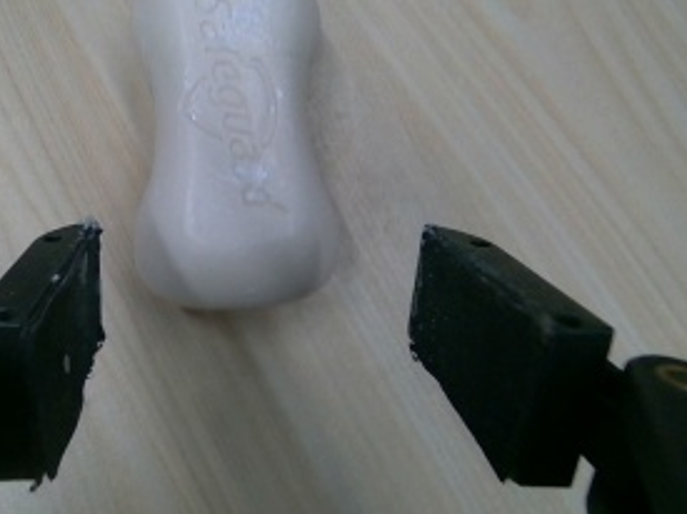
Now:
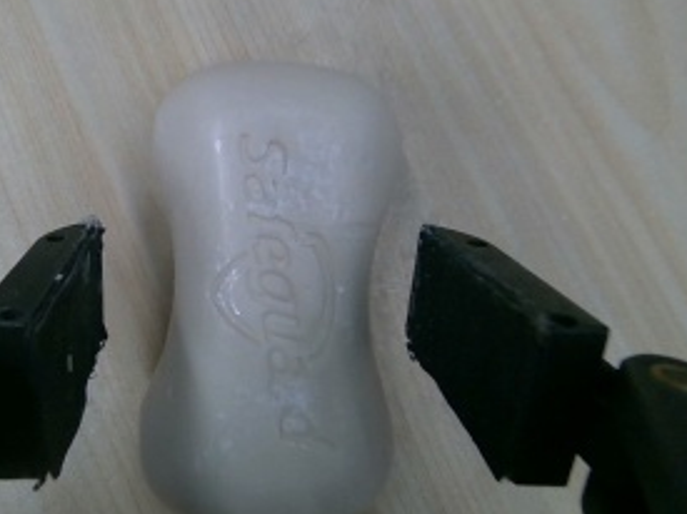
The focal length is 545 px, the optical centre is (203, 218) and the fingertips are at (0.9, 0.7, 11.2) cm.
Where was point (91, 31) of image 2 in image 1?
out of view
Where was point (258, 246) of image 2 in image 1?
[215, 70]
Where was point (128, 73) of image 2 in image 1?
out of view
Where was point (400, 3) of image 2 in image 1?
out of view
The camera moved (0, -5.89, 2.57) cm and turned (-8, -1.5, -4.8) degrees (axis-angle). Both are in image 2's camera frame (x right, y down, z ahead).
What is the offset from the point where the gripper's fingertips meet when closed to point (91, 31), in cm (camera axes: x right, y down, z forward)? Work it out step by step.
Match in image 1: out of view, so can't triangulate
Estimated depth ≈ 13.1 cm
Right of the camera = (x − centre x) × depth ÷ focal length = (91 − 203) × 13.1 ÷ 545 = -2.7 cm
Down from the camera = (y − centre y) × depth ÷ focal length = (31 − 218) × 13.1 ÷ 545 = -4.5 cm
Offset = (right, down, depth) − fingertips = (-2.7, -4.5, 13.1) − (0.9, 0.7, 11.2) = (-3.6, -5.2, 1.9) cm
Is that point where the fingertips would close? no
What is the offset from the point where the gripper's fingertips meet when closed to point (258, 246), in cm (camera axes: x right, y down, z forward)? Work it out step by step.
Match in image 1: (215, 70)
Lens distortion: small
Without the rotation = (215, 70) rotated by (8, 1.5, 4.8) degrees = (247, -13)
Shift in y = -13 − 246 = -259 px
Pixels from centre = -13 − 218 = -231 px
Depth = (focal length × move down − pixels from centre × move ahead) ÷ shift = (545 × (-5.89) − (-231) × 2.57) ÷ (-259) = (-3210.05 − (-593.67)) ÷ (-259) = -2616.38 ÷ (-259) = 10.1 cm
Right of the camera = (x − centre x) × depth ÷ focal length = (258 − 203) × 10.1 ÷ 545 = 1.0 cm
Down from the camera = (y − centre y) × depth ÷ focal length = (246 − 218) × 10.1 ÷ 545 = 0.5 cm
Offset = (right, down, depth) − fingertips = (1.0, 0.5, 10.1) − (0.9, 0.7, 11.2) = (0.1, -0.2, -1.1) cm
Is that point where the fingertips would close? yes
